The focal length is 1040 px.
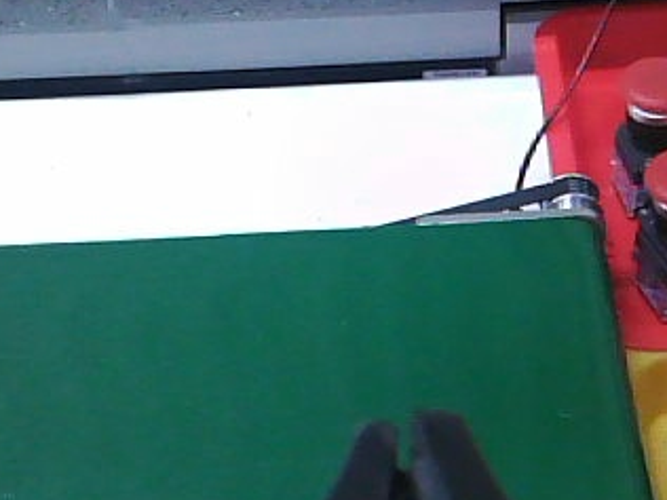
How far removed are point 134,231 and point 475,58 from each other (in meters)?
0.228

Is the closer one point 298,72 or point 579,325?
point 579,325

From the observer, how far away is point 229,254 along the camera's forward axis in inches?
17.33

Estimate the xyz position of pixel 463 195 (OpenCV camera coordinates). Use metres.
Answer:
(0.070, -0.029, 0.553)

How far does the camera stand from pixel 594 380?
1.230 ft

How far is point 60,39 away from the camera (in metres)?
0.624

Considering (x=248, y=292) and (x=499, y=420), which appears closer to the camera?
(x=499, y=420)

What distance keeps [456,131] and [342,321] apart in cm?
21.6

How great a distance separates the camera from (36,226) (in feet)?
1.884

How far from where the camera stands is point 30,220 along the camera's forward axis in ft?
1.899

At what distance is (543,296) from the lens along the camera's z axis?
0.404 m

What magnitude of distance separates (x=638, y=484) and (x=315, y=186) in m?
0.275

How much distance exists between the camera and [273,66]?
2.080 ft

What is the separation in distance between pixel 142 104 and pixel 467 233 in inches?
11.10

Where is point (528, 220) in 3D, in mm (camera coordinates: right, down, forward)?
(82, -12, 433)

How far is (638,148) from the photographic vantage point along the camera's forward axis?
49.6 cm

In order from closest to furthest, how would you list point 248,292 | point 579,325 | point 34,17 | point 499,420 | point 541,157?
point 499,420
point 579,325
point 248,292
point 541,157
point 34,17

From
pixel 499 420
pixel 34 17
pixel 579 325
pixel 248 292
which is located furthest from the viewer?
pixel 34 17

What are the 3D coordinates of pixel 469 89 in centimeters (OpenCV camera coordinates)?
(8.1, -9.6, 61.5)

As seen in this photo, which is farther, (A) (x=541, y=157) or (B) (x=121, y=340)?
(A) (x=541, y=157)

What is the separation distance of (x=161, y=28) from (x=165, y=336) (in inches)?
10.30

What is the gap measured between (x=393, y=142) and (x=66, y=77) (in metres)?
0.212

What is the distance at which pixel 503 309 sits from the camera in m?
0.403
